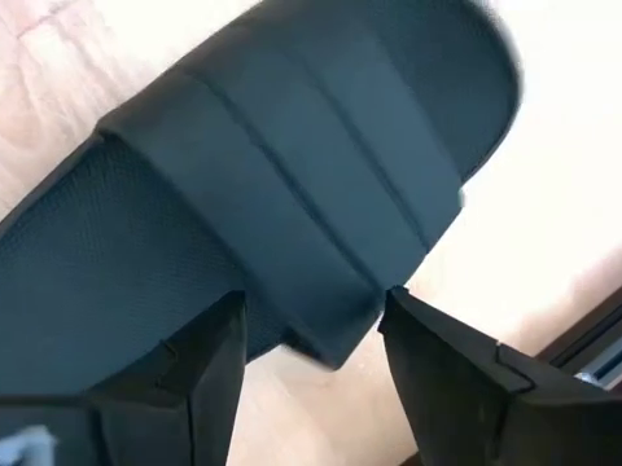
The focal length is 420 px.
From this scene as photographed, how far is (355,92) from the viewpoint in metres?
0.12

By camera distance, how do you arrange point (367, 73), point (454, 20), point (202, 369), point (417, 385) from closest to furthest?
point (202, 369), point (417, 385), point (367, 73), point (454, 20)

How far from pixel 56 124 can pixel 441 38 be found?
14.3 cm

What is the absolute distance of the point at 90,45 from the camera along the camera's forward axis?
0.13 meters

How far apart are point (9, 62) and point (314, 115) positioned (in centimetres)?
9.9

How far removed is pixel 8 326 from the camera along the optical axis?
12.9 centimetres

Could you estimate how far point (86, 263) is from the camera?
134 mm

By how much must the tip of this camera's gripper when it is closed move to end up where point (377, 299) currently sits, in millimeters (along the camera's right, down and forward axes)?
(20, 1, 22)

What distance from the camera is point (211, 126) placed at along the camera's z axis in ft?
0.34

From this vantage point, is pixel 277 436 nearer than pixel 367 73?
No

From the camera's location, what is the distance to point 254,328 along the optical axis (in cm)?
15.7

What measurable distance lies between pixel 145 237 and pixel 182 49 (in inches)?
2.58

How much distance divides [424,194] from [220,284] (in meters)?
0.08

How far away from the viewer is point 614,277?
22.7 cm

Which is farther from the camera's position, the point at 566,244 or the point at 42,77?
the point at 566,244

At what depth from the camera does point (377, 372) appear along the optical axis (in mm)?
193

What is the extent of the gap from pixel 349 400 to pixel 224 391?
12.8 cm

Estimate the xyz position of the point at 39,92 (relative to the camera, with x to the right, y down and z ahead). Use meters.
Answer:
(-0.088, -0.046, 0.128)

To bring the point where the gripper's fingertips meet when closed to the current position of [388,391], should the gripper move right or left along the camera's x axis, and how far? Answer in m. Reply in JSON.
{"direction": "right", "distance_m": 0.035}

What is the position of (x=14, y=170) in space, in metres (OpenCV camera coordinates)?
(-0.099, -0.021, 0.130)

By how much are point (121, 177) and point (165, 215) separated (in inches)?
0.73

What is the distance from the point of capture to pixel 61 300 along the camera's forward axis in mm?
133

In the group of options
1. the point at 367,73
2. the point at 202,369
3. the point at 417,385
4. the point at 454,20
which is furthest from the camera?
the point at 454,20

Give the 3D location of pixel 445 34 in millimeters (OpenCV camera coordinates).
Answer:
(51, -76, 164)

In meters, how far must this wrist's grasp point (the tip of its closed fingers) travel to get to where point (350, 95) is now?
0.06

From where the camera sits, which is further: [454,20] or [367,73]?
[454,20]

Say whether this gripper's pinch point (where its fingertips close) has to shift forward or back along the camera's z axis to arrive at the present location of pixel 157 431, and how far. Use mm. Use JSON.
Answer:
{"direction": "back", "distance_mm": 64}
